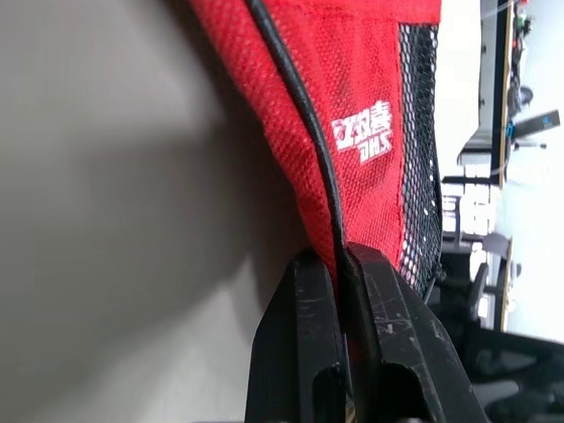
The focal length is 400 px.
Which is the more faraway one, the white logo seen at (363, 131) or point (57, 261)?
the white logo seen at (363, 131)

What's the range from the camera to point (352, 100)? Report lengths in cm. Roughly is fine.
12 cm

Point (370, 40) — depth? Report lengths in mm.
132 mm

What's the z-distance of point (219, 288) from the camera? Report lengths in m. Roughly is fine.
0.10 m

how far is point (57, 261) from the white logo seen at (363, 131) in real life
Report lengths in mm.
96 mm

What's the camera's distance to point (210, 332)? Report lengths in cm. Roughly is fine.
10 cm

